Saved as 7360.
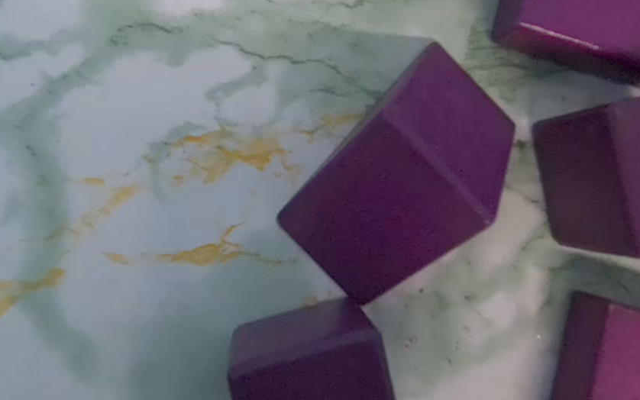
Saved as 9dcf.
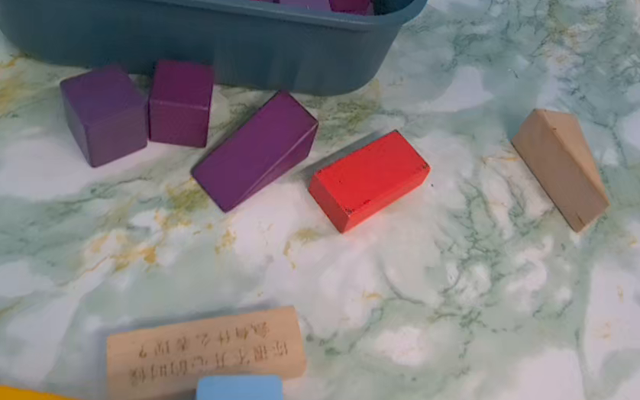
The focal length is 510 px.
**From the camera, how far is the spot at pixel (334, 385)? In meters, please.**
about 0.222 m

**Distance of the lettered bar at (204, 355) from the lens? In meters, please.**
about 0.200 m

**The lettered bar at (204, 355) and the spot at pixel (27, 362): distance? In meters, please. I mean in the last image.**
about 0.068 m

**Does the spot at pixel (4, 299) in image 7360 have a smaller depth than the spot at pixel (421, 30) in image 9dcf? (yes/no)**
yes

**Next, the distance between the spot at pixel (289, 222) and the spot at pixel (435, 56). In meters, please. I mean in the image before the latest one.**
about 0.048 m

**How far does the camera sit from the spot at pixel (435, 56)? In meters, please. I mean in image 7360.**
about 0.112 m

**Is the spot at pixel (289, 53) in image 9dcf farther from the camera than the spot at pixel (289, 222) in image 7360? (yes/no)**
yes

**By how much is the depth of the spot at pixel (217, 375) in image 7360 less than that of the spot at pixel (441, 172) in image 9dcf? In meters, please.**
0.179 m

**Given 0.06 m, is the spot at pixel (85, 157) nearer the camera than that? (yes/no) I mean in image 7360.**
no

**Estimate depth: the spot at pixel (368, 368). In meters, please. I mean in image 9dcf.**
about 0.231 m

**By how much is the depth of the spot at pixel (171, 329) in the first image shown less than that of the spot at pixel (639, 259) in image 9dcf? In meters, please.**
0.183 m

